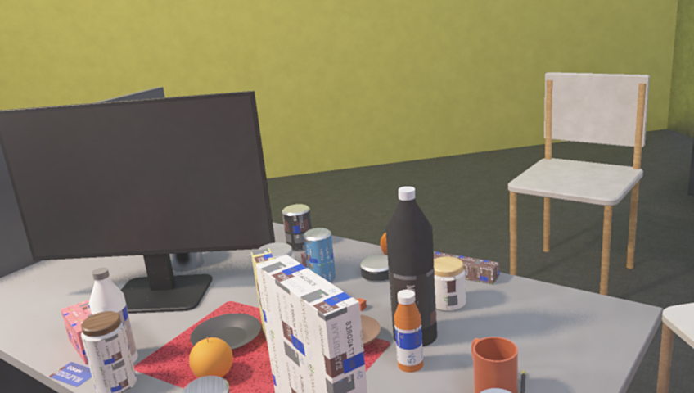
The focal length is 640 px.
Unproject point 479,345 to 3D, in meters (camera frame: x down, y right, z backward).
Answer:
(0.253, 0.227, -1.087)

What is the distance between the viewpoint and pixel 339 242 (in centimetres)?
174.0

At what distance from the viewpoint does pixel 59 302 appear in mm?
1552

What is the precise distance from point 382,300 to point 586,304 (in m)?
0.430

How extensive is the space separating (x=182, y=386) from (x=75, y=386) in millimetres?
214

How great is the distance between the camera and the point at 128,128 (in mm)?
1397

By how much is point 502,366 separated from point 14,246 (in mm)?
1362

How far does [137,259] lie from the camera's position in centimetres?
175.1

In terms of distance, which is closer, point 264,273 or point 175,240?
point 264,273

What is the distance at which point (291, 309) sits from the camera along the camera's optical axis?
0.912 meters

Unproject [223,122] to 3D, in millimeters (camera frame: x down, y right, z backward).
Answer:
(-160, -267, -1377)

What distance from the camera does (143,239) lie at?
1.488 m

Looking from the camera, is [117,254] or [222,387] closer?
[222,387]

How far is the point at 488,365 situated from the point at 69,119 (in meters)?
1.013

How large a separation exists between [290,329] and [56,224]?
0.826m

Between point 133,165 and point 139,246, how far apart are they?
197mm

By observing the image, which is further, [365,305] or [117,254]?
[117,254]

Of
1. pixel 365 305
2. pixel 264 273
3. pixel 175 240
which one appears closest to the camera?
pixel 264 273

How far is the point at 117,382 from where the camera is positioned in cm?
116.4

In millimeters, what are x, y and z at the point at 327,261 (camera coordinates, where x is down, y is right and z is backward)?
(153, -45, -1501)

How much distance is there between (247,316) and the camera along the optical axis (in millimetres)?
1373

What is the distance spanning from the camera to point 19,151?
1.433 metres

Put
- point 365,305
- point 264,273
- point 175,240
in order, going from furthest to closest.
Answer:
point 175,240, point 365,305, point 264,273
